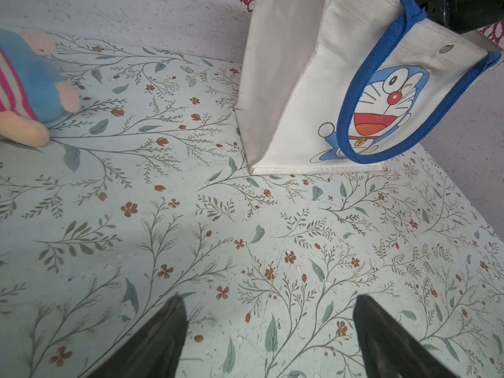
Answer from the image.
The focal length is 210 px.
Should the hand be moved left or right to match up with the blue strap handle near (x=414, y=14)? right
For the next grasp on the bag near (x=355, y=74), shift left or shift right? right
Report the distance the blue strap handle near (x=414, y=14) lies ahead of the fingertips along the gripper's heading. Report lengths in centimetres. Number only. 15.6
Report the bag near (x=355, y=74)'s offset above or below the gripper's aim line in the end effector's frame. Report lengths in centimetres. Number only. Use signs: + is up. 8.6
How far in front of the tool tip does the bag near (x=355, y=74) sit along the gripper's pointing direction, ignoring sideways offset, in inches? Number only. 7.3
